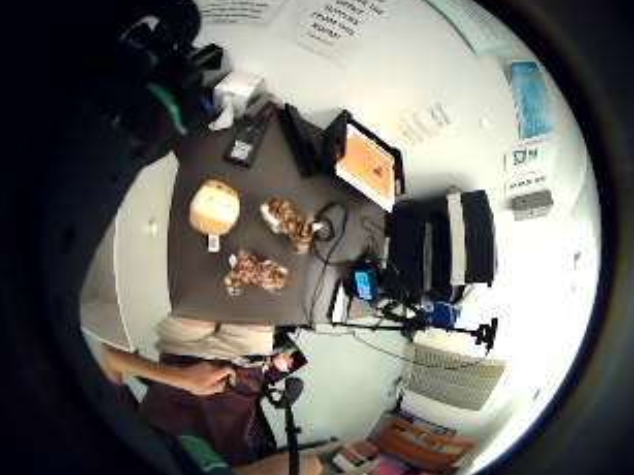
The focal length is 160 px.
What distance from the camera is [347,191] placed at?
1.930 feet

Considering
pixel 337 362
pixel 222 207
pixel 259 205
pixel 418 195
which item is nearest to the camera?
pixel 222 207

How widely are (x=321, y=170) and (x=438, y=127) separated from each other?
506 mm

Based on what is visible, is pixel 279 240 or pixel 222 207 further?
pixel 279 240

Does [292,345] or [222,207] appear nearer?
[222,207]

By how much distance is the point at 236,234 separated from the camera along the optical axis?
1.246 ft

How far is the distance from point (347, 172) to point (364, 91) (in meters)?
0.283

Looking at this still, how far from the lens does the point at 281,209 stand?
1.225 ft

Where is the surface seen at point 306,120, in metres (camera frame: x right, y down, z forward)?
(-0.042, -0.456, 0.512)

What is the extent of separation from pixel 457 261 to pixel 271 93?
1083mm

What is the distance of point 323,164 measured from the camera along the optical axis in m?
0.502

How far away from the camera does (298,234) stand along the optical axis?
0.389 meters

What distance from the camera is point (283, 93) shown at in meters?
0.396

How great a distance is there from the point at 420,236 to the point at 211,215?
3.239 feet

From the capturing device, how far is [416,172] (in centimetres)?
74.3

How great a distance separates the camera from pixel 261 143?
1.387 feet

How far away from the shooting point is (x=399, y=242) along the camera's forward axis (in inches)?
36.11

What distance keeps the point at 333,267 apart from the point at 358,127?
55.2 cm

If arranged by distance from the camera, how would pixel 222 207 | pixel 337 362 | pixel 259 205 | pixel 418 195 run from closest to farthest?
pixel 222 207
pixel 259 205
pixel 418 195
pixel 337 362

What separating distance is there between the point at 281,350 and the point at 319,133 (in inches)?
52.28

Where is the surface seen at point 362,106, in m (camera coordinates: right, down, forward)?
(0.158, -0.456, 0.419)

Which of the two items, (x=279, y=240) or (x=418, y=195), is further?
(x=418, y=195)

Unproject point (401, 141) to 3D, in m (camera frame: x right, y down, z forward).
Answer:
(0.374, -0.420, 0.555)
